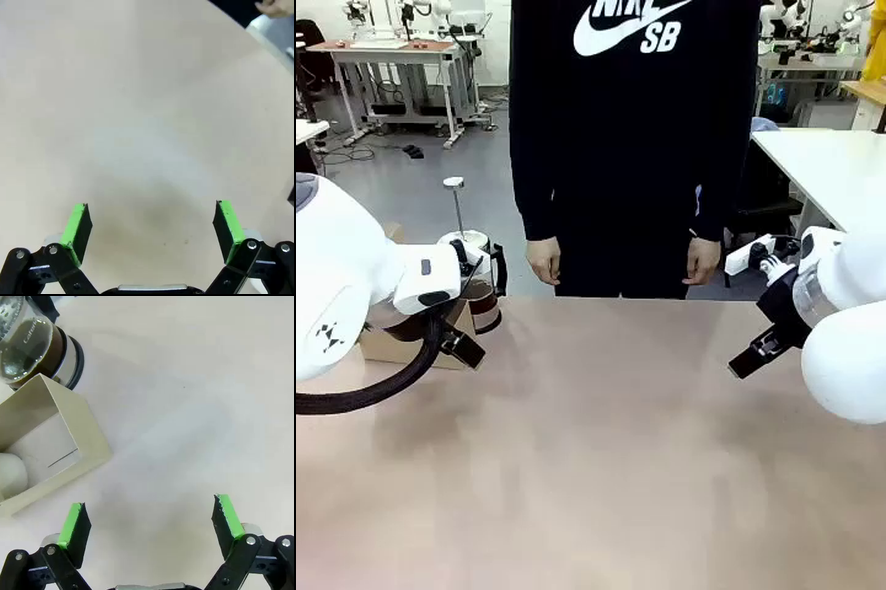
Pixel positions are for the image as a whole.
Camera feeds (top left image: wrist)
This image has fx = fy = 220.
[INFO] camera depth of the surface at [211, 126]: 272 millimeters
[INFO] the surface at [205, 164] vs the surface at [285, 47] farther: The surface at [285, 47]
[INFO] measured depth of the surface at [286, 35]: 1454 millimeters
[INFO] depth to the surface at [218, 57]: 286 millimeters
[INFO] the surface at [218, 57] ↔ the surface at [259, 229] distance: 246 millimeters
[INFO] the surface at [286, 35] ↔ the surface at [205, 164] distance: 1886 millimeters
[INFO] the surface at [208, 128] depth from viewpoint: 271 millimeters
[INFO] true distance the surface at [211, 126] to the surface at [208, 128]: 6 millimeters
